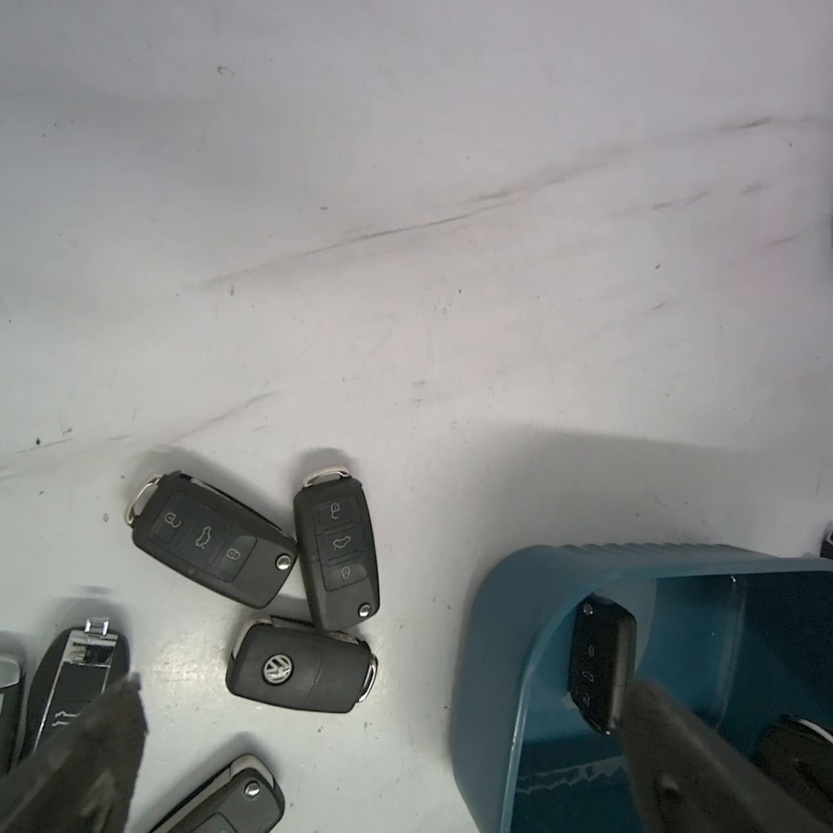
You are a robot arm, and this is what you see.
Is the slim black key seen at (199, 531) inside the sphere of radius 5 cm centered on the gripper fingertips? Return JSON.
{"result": false}

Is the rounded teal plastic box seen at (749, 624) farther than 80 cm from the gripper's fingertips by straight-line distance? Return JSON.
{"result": false}

